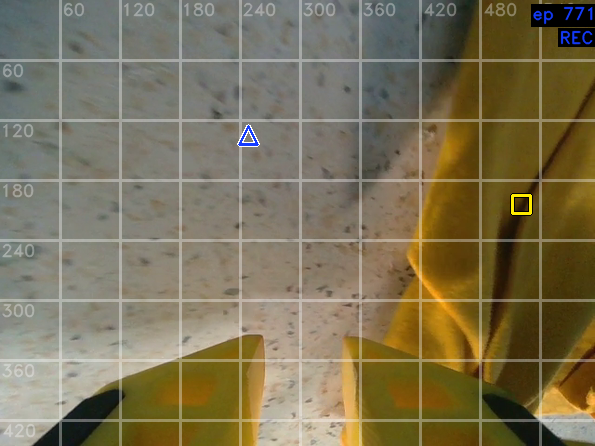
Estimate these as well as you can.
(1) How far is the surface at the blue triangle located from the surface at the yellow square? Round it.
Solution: 3 in
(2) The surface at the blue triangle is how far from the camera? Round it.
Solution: 3 in
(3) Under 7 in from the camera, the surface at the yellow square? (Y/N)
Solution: Y
